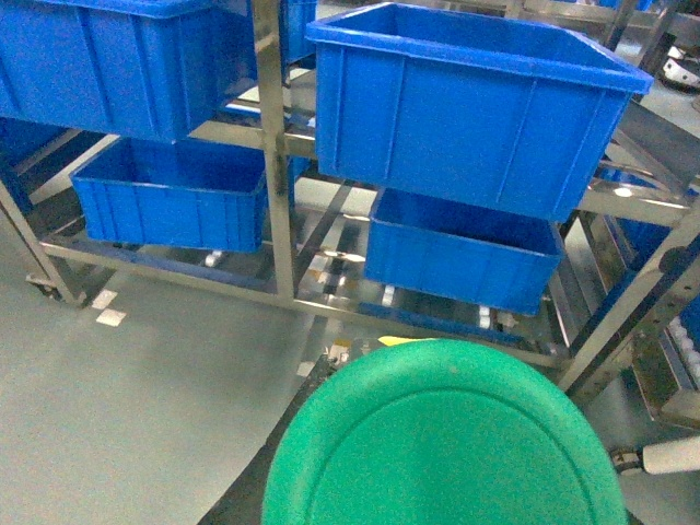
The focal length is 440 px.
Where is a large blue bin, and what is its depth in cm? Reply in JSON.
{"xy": [487, 112], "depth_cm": 47.6}
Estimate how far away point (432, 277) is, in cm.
102.8
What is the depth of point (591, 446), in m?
0.067
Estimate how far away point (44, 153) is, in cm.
112.0
